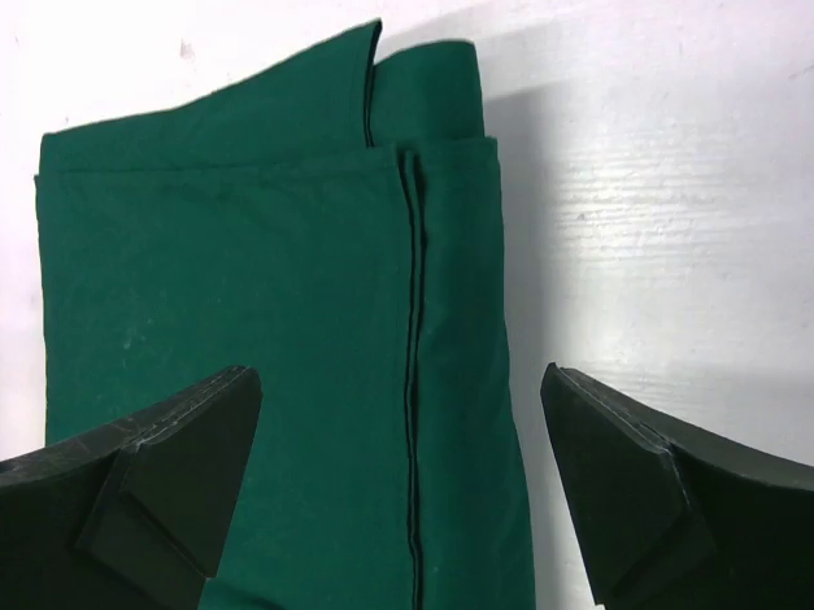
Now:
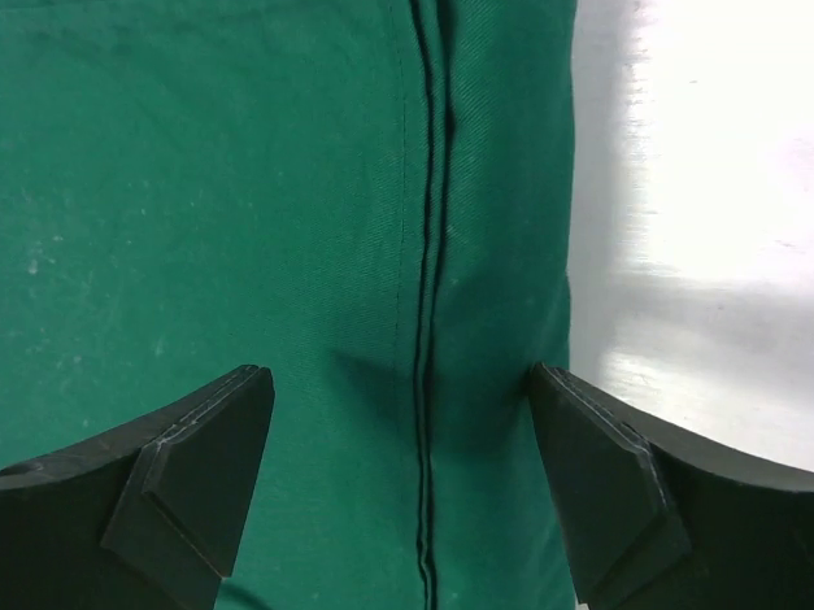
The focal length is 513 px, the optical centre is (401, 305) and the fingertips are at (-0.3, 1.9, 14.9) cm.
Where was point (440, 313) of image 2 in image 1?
[421, 352]
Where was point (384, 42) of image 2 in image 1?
[388, 196]
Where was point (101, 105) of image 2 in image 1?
[200, 230]
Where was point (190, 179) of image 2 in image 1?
[257, 277]
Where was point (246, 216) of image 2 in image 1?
[294, 300]
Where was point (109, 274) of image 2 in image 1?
[185, 347]
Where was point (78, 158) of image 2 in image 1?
[177, 265]
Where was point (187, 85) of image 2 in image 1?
[264, 218]
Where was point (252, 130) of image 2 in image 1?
[306, 247]
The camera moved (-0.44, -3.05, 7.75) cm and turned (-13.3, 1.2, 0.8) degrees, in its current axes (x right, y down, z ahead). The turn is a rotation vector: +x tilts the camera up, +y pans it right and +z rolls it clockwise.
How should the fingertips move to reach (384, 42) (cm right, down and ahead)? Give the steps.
In image 1: (388, 196)
Lens distortion: small
Without the rotation = (388, 196) rotated by (13.3, -1.2, -0.8) degrees = (373, 63)
Disparity in y = 63 - 42 = 21 px
Pixels from centre = 63 - 305 = -242 px
Depth = (focal length * move down - pixels from centre * move ahead) / disparity = (513 * (-3.05) - (-242) * 7.75) / 21 = (-1564.65 - (-1875.5)) / 21 = 310.85 / 21 = 14.8 cm
Right of the camera = (x - centre x) * depth / focal length = (384 - 401) * 14.8 / 513 = -0.5 cm
Down from the camera = (y - centre y) * depth / focal length = (42 - 305) * 14.8 / 513 = -7.6 cm
From the fingertips = (right, down, depth) - fingertips = (-0.5, -7.6, 14.8) - (-0.3, 1.9, 14.9) = (-0.2, -9.5, -0.1) cm
Between the fingers? no
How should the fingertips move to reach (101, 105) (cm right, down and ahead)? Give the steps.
In image 1: (200, 230)
Lens distortion: small
Without the rotation = (200, 230) rotated by (13.3, -1.2, -0.8) degrees = (172, 104)
Disparity in x = 172 - 101 = 71 px
Pixels from centre = 172 - 401 = -229 px
Depth = (focal length * move right - pixels from centre * move ahead) / disparity = (513 * (-0.44) - (-229) * 7.75) / 71 = (-225.72 - (-1774.75)) / 71 = 1549.03 / 71 = 21.8 cm
Right of the camera ≈ -12.9 cm
Down from the camera ≈ -8.6 cm
From the fingertips = (right, down, depth) - fingertips = (-12.9, -8.6, 21.8) - (-0.3, 1.9, 14.9) = (-12.6, -10.5, 6.9) cm
Between the fingers? no
